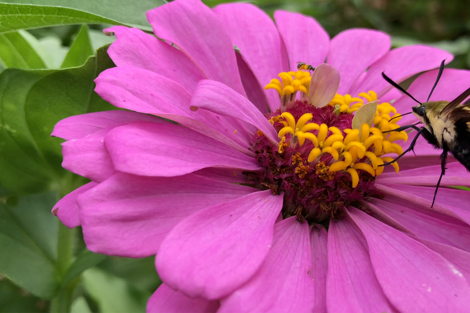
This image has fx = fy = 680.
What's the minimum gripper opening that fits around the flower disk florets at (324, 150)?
Looks like 3.1 cm.
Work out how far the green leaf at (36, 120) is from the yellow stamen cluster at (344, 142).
It's about 6.5 cm.
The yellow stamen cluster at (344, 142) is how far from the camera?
Looks like 14.2 cm.
